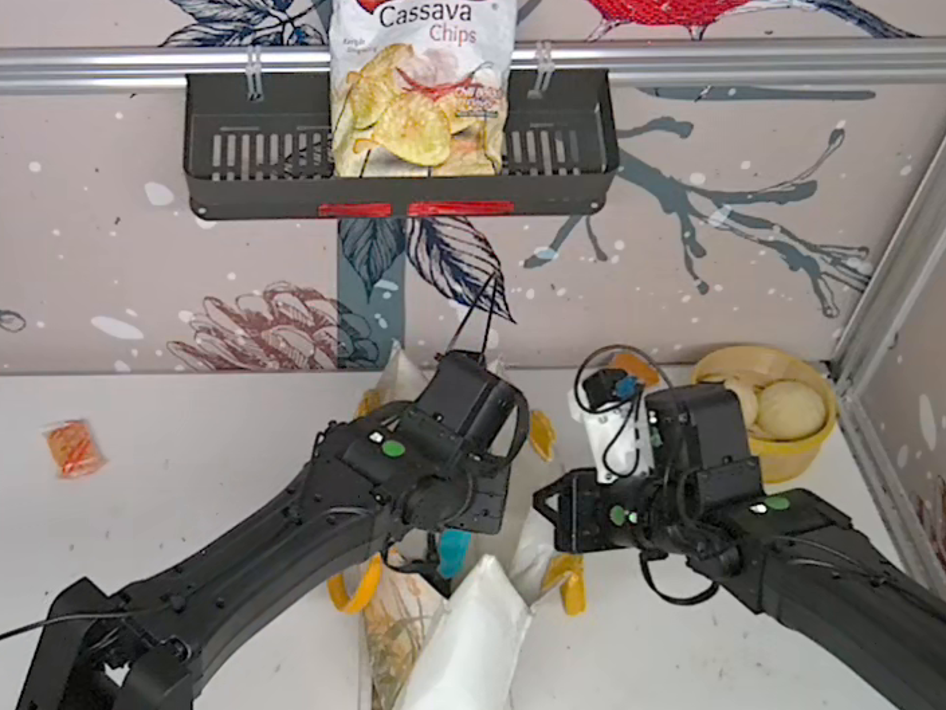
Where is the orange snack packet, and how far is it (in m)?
(77, 452), 1.132 m
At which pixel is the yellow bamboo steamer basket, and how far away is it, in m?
(791, 406), 1.114 m
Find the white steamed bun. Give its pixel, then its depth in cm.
(782, 408), 111.3 cm
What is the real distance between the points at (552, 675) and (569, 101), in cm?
56.2
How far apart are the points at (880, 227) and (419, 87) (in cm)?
63.1
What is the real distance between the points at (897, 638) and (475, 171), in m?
0.54
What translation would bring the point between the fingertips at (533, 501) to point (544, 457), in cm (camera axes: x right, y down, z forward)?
1.1, -4.0, 0.7
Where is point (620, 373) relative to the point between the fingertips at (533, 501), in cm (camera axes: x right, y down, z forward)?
5.3, -10.8, -8.8
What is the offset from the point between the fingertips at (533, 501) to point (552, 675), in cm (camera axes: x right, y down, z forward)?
3.6, 17.7, 8.5
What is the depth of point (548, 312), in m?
1.22
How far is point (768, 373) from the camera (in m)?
1.18
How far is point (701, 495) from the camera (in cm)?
67.8
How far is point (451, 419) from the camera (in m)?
0.69
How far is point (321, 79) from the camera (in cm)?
91.9
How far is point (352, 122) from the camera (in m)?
0.89
